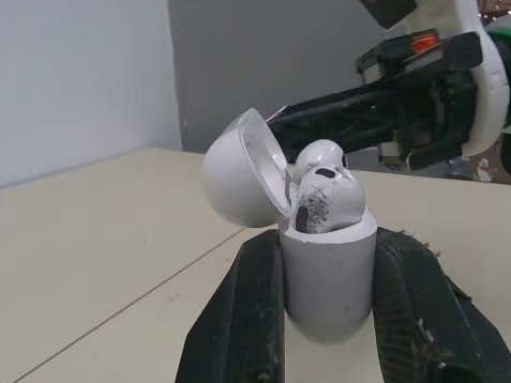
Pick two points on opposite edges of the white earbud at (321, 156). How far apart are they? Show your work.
True size ≈ 1.3 cm
Opposite edges: (290, 167), (342, 150)
Size in pixels = √((342 − 290)² + (167 − 150)²) = 55 px
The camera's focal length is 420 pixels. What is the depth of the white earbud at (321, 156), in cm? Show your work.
Distance from the camera = focal length × true size / size in pixels = 420 × 1.3 / 55 = 9.9 cm
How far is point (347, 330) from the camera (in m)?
0.085
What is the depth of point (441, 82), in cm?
18.4
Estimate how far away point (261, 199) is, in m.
0.093
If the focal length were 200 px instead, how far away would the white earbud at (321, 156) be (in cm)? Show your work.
Distance from the camera = focal length × true size / size in pixels = 200 × 1.3 / 55 = 4.7 cm
